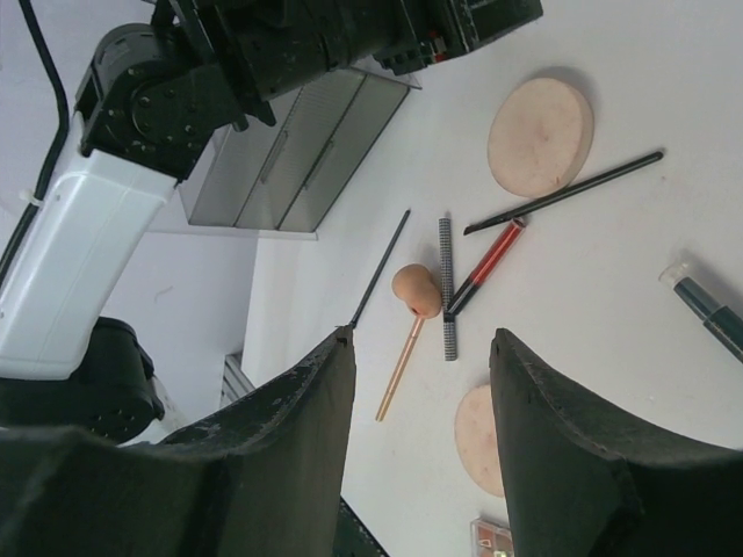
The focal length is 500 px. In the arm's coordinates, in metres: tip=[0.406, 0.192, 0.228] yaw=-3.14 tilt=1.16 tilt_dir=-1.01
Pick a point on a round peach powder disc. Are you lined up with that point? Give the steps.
Round peach powder disc: pixel (541, 134)
Going straight down, the gripper lands at: (704, 309)
Offset right in the picture ≈ -0.114 m
Offset up in the picture ≈ 0.125 m
Picture right, in the arm's axes = (cos(yaw), sin(yaw)) = (cos(-3.14), sin(-3.14)) = (-1.000, -0.002)
Picture up, in the arm's axes = (-sin(yaw), cos(yaw)) = (0.002, -1.000)
Move = offset right × picture right + offset up × picture up = -0.114 × (-1.000, -0.002) + 0.125 × (0.002, -1.000) = (0.114, -0.125) m
Target = tip + move = (0.406, 0.192) + (0.114, -0.125) = (0.520, 0.067) m
Distance to move = √(0.114² + (-0.125)²) = 0.169 m
Lined up (within 0.02 m)? 0.169 ≥ 0.02, so no
